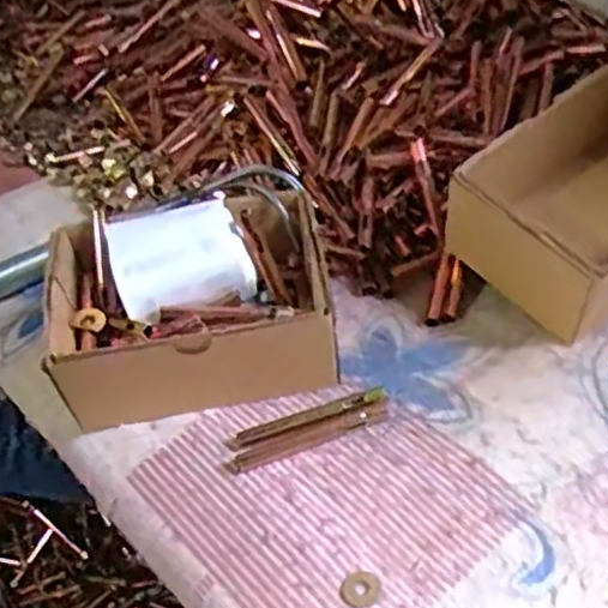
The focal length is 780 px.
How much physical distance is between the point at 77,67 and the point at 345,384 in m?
0.548

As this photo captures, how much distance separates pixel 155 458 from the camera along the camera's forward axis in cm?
50.7

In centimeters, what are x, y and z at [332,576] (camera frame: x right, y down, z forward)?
(1.6, 15.5, 42.2)

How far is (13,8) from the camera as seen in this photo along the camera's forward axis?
99.5 cm

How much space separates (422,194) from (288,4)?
0.246 meters

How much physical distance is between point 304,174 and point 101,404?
0.901 feet

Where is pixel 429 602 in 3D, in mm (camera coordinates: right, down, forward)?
(70, 165, 408)

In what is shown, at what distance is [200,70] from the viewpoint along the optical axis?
816 millimetres

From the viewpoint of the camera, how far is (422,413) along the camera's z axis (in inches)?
20.20

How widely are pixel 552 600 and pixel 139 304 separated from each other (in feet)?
1.042

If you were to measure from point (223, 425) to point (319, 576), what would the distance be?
5.35 inches

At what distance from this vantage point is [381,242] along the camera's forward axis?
64.0 centimetres

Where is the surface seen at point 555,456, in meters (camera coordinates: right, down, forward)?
(0.157, 0.096, 0.473)

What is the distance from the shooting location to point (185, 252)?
1.751 feet

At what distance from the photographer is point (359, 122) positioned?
66.6 centimetres

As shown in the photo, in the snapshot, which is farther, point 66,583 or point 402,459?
point 66,583

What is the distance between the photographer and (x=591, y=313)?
532mm

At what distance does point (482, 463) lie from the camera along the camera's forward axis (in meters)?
0.474

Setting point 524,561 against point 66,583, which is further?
point 66,583

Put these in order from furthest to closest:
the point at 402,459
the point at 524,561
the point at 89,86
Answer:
the point at 89,86 > the point at 402,459 > the point at 524,561

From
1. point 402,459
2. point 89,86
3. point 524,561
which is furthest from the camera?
point 89,86

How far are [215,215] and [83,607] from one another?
627 millimetres
